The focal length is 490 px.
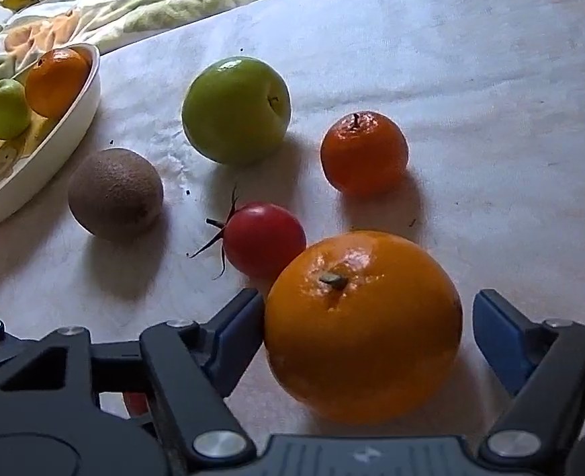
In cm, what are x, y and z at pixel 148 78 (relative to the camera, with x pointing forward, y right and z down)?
(36.4, -11.4, -11.9)

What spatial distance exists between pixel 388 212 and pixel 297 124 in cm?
8.4

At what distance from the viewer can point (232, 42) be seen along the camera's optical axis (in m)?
0.350

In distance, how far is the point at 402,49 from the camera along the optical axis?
27.1 centimetres

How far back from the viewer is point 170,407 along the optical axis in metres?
0.072

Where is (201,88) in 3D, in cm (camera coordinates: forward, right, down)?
(23.6, -4.6, -7.2)

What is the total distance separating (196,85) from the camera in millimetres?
239

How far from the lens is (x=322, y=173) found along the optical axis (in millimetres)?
237

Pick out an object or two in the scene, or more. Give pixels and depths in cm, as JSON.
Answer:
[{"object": "green apple", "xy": [236, 109], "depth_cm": 22.9}, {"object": "bowl", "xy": [21, 184], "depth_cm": 29.8}, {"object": "large round orange", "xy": [363, 325], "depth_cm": 11.5}]

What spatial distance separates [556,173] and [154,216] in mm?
190

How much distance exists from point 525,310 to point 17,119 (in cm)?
40.1

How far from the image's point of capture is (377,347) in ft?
0.375

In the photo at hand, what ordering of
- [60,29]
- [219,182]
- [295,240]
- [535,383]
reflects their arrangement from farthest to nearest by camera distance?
[60,29]
[219,182]
[295,240]
[535,383]

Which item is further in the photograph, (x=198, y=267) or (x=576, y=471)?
(x=198, y=267)

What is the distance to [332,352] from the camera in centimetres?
11.6

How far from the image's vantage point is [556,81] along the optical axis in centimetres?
21.4

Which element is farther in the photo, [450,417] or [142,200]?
[142,200]

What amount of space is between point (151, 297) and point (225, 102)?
9.8cm
